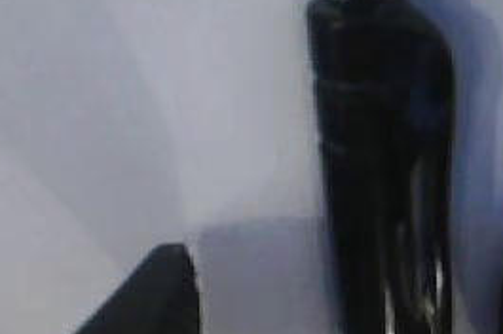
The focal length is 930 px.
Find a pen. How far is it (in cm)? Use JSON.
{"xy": [380, 57], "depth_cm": 9.8}
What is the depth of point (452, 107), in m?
0.103
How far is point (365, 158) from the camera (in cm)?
10.3
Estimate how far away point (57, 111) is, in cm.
11.4
